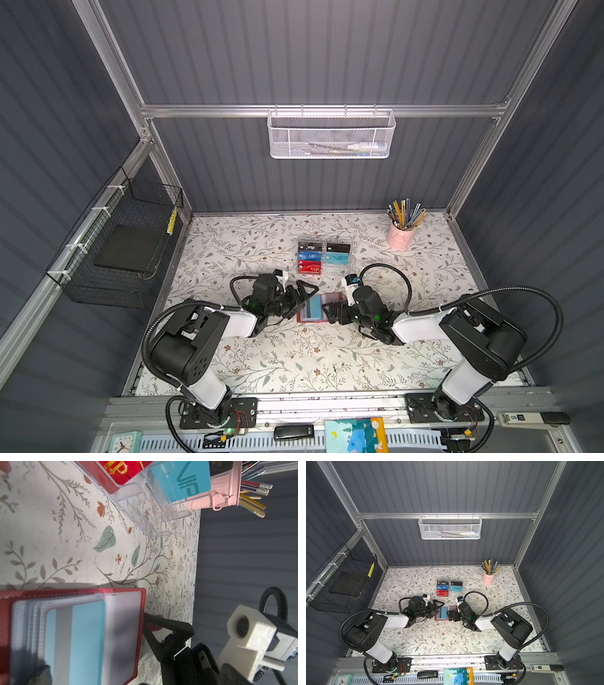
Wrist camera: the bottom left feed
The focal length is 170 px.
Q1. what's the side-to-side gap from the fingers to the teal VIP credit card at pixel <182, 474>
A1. Lining my fingers up with the teal VIP credit card at pixel <182, 474> takes a sideways move of 2 inches to the right.

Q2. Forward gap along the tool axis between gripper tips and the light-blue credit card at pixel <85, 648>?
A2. To be level with the light-blue credit card at pixel <85, 648>, the gripper must still advance 1 inch.

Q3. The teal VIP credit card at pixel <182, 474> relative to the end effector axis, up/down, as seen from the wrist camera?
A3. According to the wrist camera, the teal VIP credit card at pixel <182, 474> sits relative to the claw's center line at 4 inches up.

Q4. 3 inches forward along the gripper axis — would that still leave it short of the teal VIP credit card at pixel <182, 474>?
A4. yep

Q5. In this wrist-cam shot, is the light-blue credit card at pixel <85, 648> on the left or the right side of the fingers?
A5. The light-blue credit card at pixel <85, 648> lies to the gripper's left.

